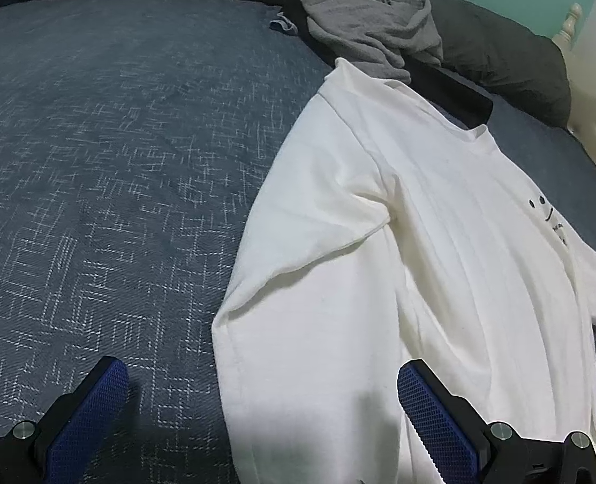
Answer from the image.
> What's the range from the camera to the surface at (498, 278)?
Roughly 9.3 inches.
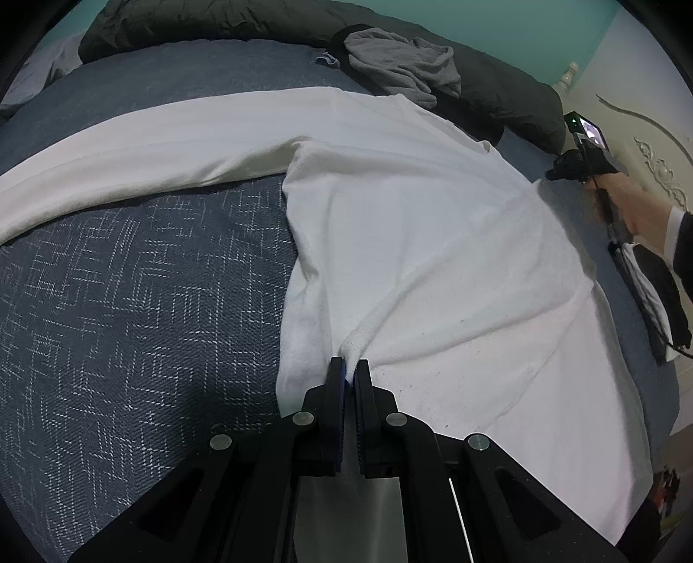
> What's the range from the camera to the surface at (428, 114)?
Roughly 13.1 inches.
